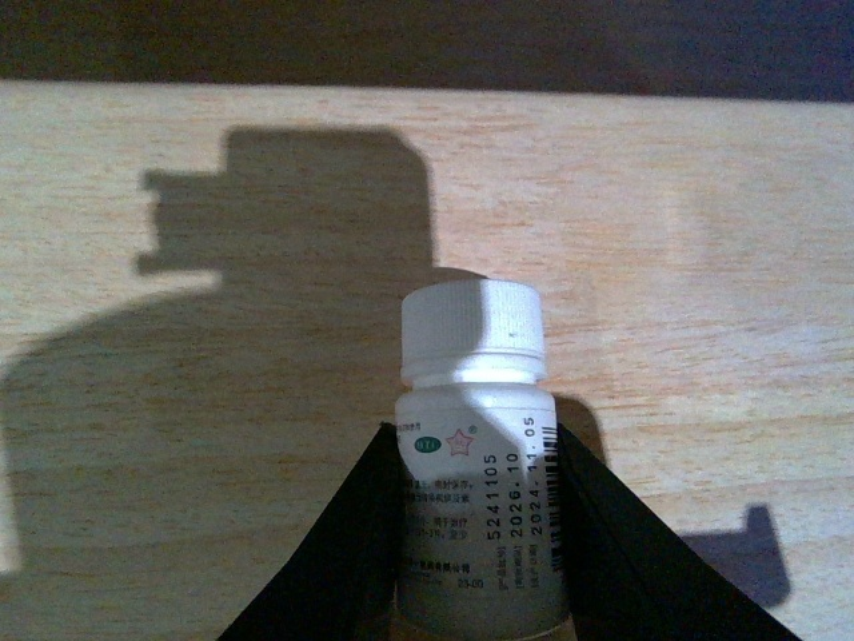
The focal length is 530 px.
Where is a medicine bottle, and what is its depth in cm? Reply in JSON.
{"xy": [474, 402], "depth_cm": 8.5}
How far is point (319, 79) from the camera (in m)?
0.13
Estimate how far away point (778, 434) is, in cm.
12.0
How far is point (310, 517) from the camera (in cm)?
10.8
